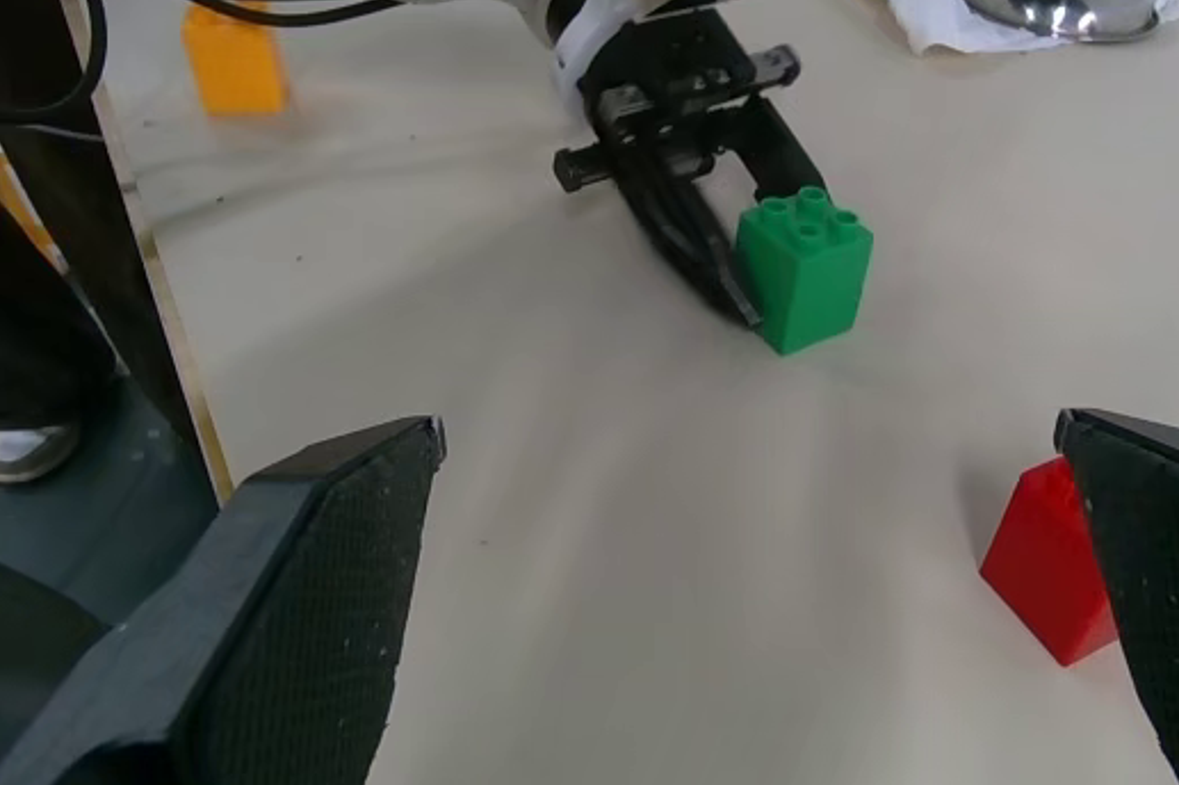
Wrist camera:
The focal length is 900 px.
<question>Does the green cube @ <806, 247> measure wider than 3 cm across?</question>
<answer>Yes.</answer>
